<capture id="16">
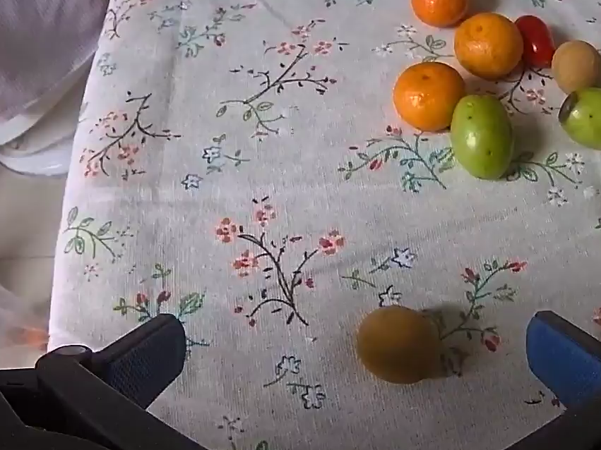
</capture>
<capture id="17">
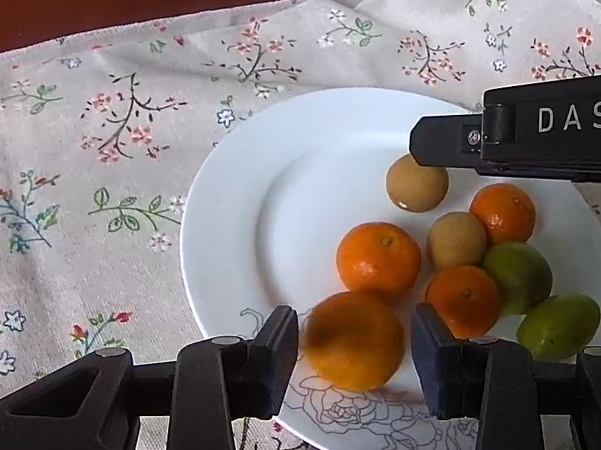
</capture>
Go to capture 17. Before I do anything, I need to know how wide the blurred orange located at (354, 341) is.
approx. 36 mm
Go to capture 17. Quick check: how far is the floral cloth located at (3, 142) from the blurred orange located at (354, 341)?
approx. 197 mm
